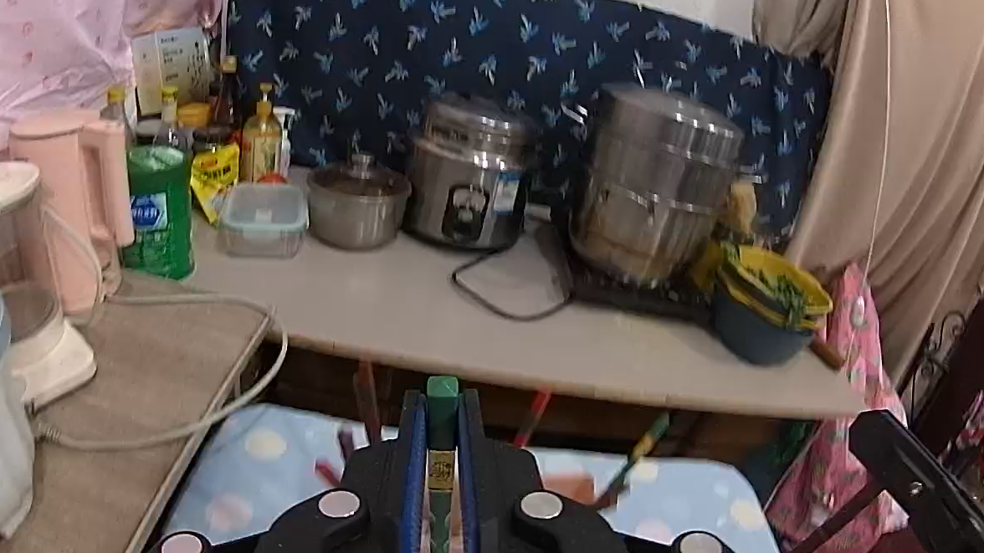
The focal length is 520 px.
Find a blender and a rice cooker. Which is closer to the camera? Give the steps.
Blender: pixel (13, 263), depth ≈ 40.7 cm
Rice cooker: pixel (468, 183), depth ≈ 87.1 cm
Depths: 40.7 < 87.1
Closer to the camera: blender
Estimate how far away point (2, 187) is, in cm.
35.4
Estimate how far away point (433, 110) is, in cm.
87.2
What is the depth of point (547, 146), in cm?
112.0
